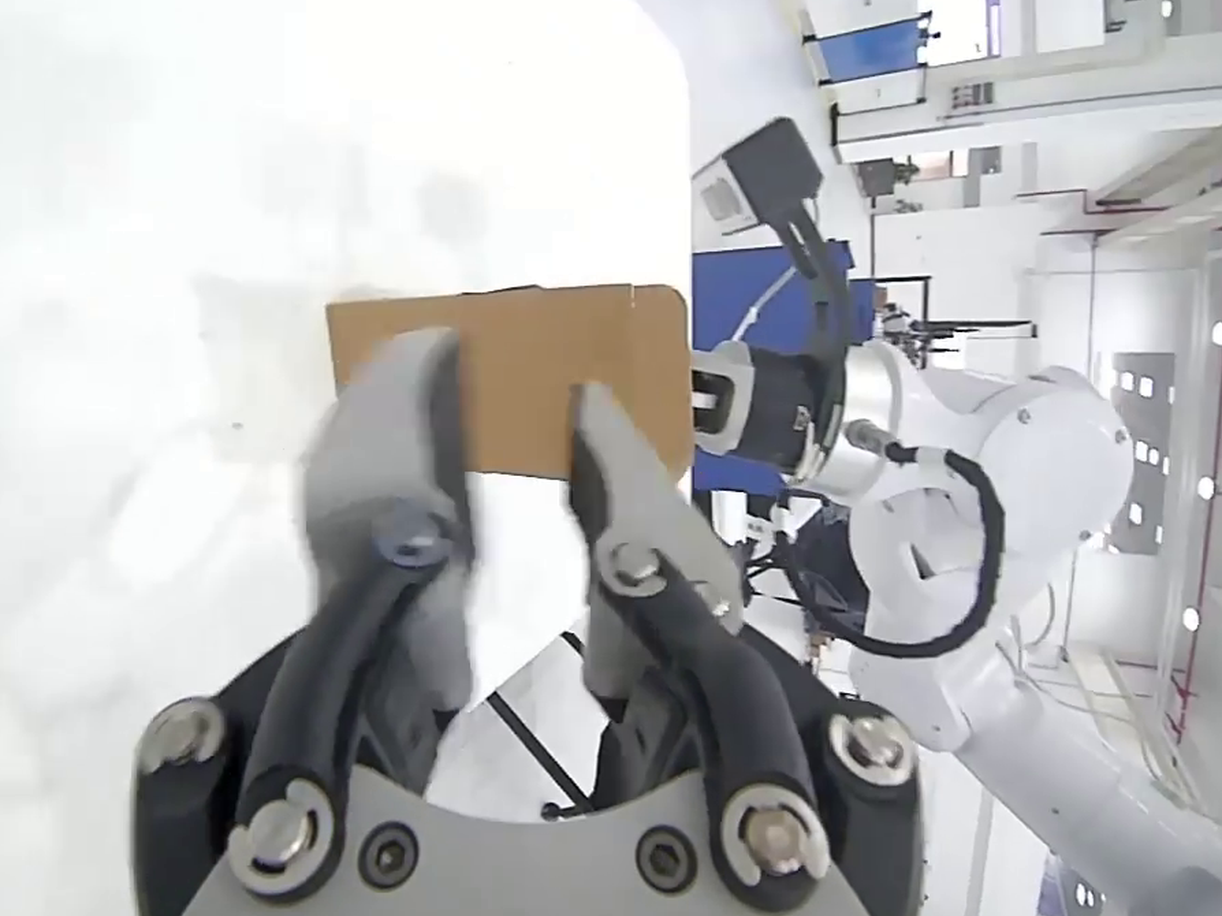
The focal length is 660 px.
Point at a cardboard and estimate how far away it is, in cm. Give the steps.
Pixel: (531, 346)
Edges: (509, 290), (509, 473)
Size in the image = 473 - 290 = 183 px
Real size ≈ 7.9 cm
Depth = focal length × real size / size in the image = 660 × 7.9 / 183 = 28.5 cm
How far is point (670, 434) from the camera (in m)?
0.269
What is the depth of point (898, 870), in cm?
6.1
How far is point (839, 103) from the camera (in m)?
5.818
